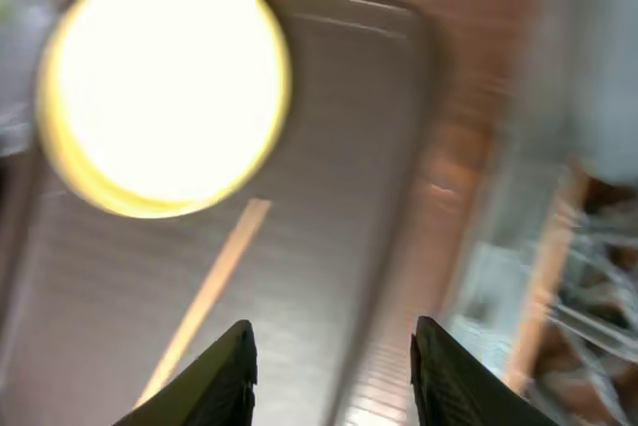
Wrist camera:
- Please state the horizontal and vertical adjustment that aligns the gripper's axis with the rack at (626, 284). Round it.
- Move 18cm right and 7cm down.
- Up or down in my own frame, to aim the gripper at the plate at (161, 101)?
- Shift up.
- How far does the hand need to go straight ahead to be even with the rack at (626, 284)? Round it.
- Around 12cm forward.
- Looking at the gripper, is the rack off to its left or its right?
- Right!
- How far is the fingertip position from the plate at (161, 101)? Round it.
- Around 26cm to the plate.
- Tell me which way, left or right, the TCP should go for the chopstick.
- Looks like left.
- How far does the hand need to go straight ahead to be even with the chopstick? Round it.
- About 16cm along the axis.
